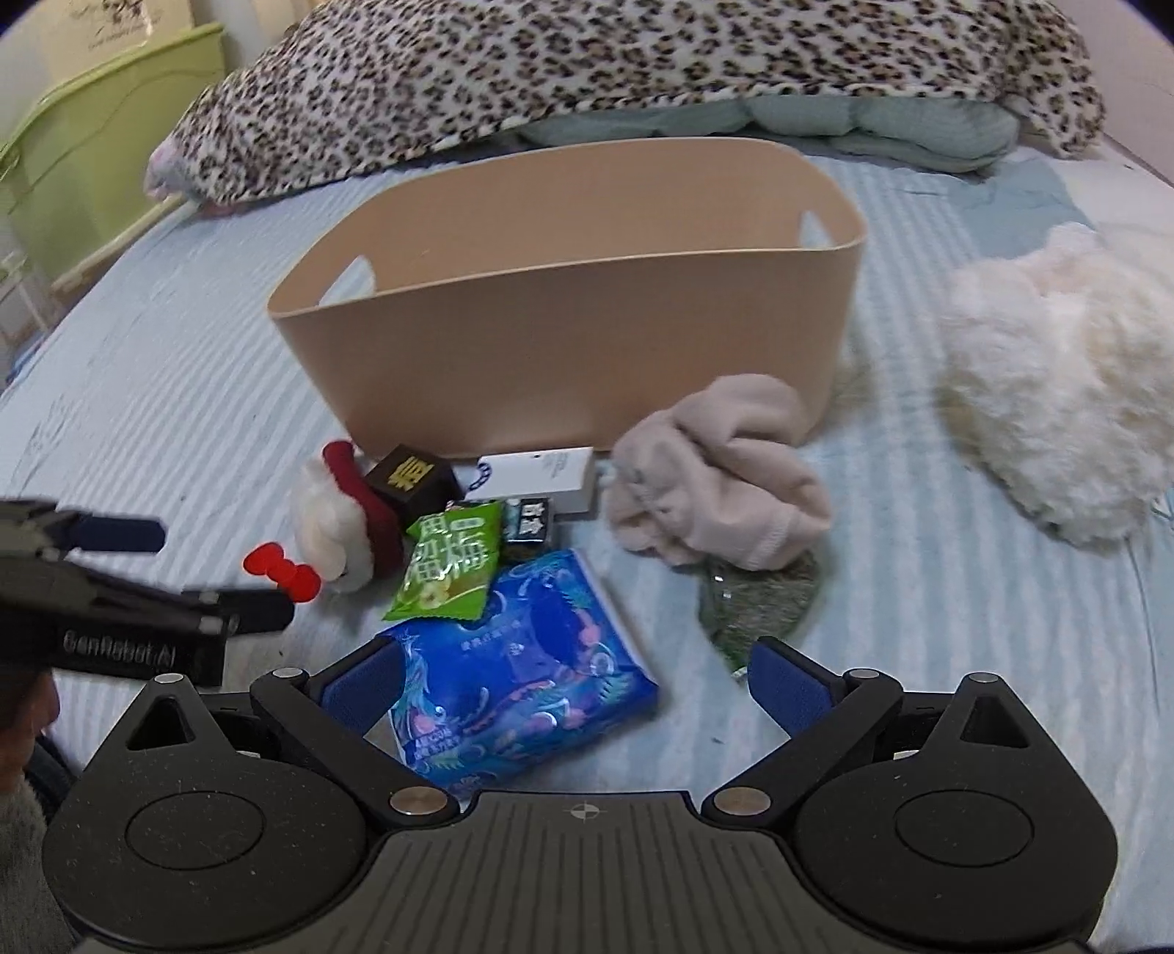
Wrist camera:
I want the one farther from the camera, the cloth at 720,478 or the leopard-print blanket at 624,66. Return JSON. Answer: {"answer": "leopard-print blanket"}
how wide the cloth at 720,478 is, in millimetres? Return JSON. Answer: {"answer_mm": 64}
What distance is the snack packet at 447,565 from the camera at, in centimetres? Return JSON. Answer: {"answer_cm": 21.5}
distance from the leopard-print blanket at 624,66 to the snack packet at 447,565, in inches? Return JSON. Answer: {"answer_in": 24.1}
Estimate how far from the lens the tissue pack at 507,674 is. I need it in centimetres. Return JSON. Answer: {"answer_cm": 18.5}
